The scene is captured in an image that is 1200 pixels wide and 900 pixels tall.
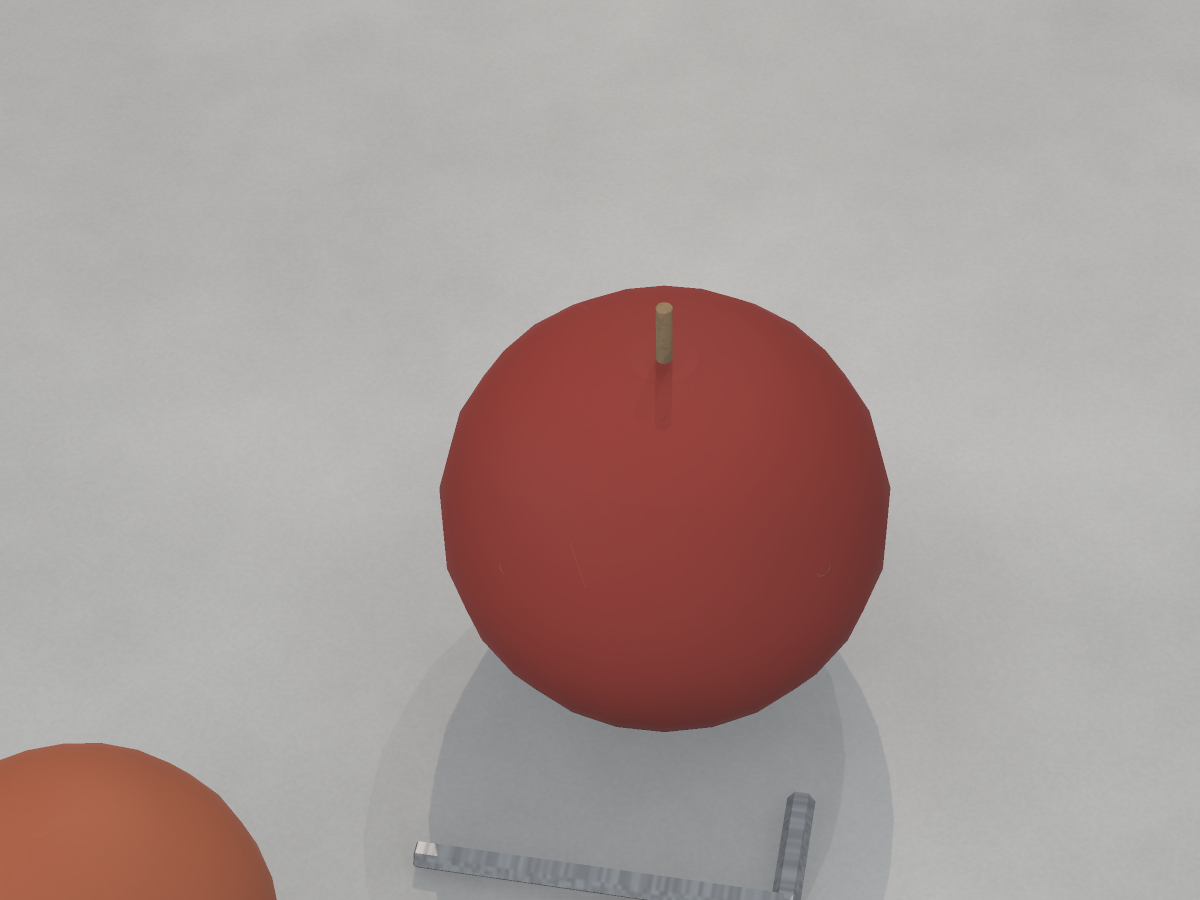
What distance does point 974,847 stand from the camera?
384 mm

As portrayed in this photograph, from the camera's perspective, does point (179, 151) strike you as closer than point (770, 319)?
No

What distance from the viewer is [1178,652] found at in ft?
1.345

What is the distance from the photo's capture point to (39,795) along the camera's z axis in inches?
12.80

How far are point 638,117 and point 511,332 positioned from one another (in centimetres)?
6.9

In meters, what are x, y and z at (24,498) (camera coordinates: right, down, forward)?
(-0.103, 0.009, 0.440)

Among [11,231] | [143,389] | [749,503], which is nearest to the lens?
[749,503]

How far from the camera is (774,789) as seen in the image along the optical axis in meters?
0.392

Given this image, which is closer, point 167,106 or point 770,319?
point 770,319

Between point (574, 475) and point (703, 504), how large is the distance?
1.9cm

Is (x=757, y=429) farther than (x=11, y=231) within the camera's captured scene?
No

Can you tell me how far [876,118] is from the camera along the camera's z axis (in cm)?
51.0

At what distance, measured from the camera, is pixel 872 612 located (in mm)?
417

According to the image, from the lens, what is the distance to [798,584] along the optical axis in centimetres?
36.3

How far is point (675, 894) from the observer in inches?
14.76

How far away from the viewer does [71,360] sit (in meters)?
0.464

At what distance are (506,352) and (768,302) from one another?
3.93 inches

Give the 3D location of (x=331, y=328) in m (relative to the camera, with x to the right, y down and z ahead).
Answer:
(-0.051, -0.023, 0.469)

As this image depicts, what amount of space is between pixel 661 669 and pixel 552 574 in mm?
22

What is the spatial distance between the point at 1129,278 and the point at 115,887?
24.5cm

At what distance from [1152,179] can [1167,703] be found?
0.135 m

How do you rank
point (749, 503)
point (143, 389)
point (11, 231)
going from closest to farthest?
point (749, 503), point (143, 389), point (11, 231)

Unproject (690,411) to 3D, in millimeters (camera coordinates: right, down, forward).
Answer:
(13, -6, 361)
